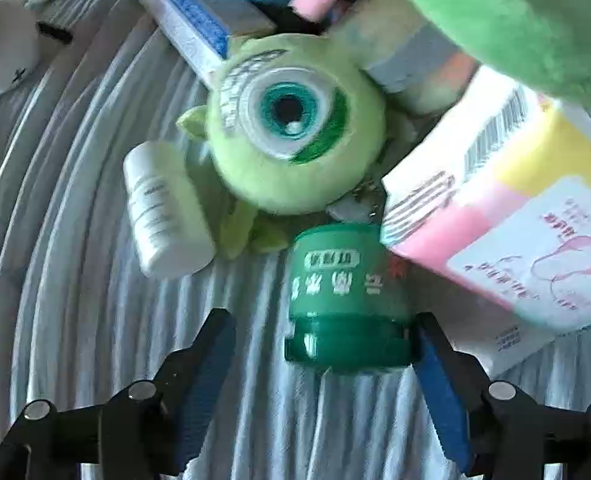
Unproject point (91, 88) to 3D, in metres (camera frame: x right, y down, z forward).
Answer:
(-0.111, -0.079, 0.167)

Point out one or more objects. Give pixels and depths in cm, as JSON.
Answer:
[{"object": "striped worktop", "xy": [15, 206], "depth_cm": 14.4}, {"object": "white bottle", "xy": [164, 209], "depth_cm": 12.4}, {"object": "green jar", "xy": [347, 298], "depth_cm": 10.0}, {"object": "one-eyed green plush", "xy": [295, 124], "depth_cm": 10.9}]

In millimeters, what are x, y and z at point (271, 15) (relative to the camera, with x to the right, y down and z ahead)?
(-12, -99, 144)

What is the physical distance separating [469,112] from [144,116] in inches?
5.69

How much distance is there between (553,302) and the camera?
0.083 meters

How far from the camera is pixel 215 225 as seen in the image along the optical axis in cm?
14.5

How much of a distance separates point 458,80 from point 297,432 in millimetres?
130

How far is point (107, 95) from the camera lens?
0.165 m

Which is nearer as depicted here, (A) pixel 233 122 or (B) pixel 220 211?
(A) pixel 233 122

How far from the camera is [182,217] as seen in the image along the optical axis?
0.412ft

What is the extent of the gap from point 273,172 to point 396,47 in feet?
0.178

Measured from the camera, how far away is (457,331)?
4.59 inches

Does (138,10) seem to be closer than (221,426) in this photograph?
No

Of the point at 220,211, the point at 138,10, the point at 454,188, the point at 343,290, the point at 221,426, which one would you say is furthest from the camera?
the point at 138,10

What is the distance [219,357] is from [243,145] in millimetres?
64

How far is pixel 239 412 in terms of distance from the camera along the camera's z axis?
0.407ft

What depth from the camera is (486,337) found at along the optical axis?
0.375 ft

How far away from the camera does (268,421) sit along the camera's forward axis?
4.84 inches
